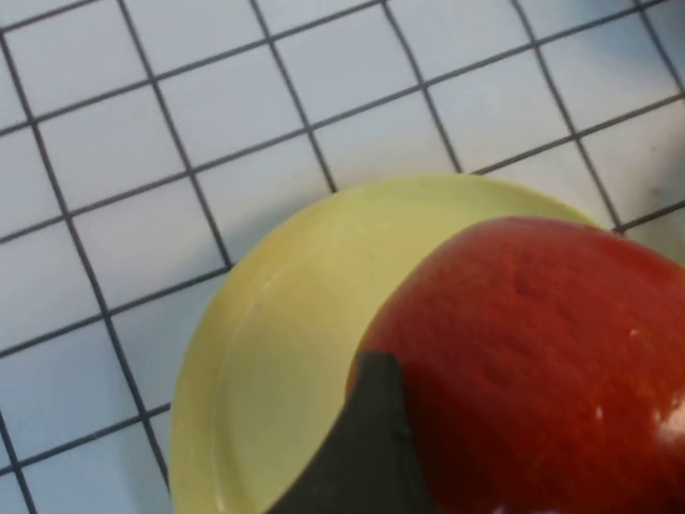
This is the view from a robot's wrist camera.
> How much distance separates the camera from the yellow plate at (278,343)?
244 millimetres.
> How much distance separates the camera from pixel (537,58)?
271 millimetres.
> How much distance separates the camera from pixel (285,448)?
239 millimetres.
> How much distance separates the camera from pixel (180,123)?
260 millimetres.
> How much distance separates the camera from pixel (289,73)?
264 millimetres.
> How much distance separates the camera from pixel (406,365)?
100 millimetres.
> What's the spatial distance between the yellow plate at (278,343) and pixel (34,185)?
113 millimetres.
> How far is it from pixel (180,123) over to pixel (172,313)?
76 millimetres.
